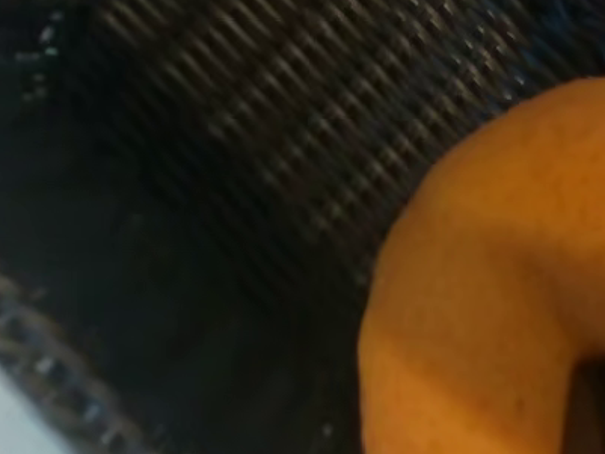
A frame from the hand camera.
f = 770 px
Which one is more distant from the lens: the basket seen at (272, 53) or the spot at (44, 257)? My answer is the basket seen at (272, 53).
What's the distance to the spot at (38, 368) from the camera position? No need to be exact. Its depth is about 21 centimeters.
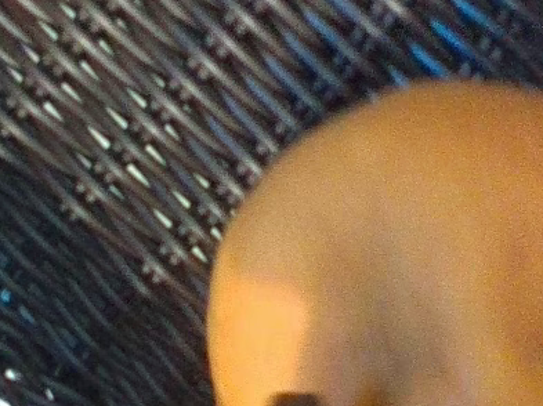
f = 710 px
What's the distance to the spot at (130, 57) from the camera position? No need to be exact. Its depth is about 17 centimeters.
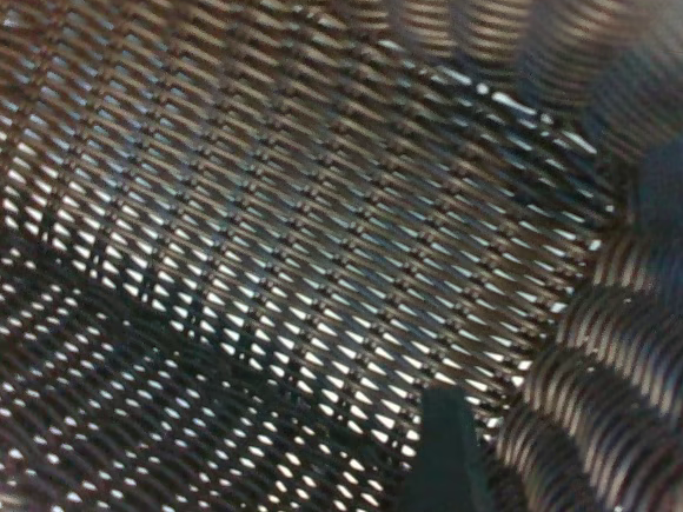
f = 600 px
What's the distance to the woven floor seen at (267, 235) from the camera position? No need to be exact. Its depth is about 31 centimeters.
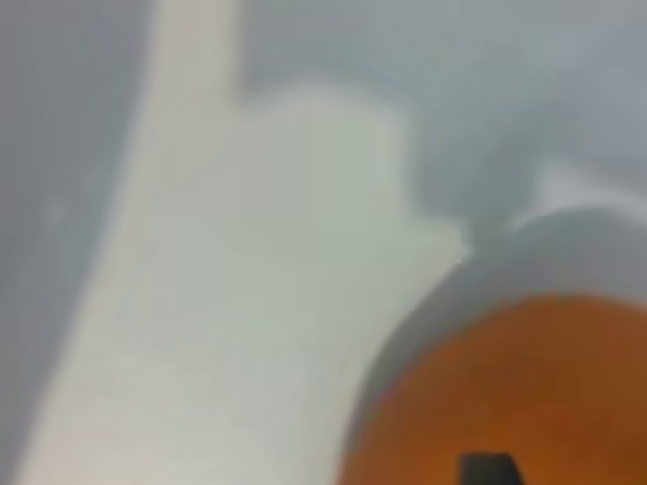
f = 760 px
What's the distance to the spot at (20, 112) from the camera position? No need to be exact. Its depth is about 17 centimeters.
